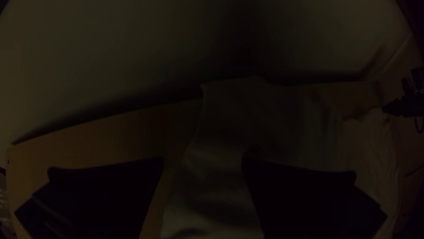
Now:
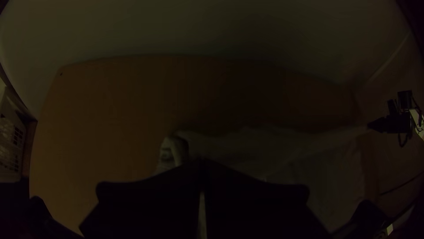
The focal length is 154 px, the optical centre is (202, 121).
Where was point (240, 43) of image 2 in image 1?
[271, 38]
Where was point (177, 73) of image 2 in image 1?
[149, 147]
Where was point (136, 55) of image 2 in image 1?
[72, 108]
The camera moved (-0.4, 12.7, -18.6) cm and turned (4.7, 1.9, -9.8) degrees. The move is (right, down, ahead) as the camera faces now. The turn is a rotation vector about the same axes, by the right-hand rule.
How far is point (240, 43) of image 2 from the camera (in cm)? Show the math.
Match in image 1: (271, 38)
Lens distortion: too large to triangulate
Estimated depth ≈ 34.6 cm
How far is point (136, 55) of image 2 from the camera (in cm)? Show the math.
Match in image 1: (72, 108)
Lens distortion: too large to triangulate
Estimated depth ≈ 32.4 cm
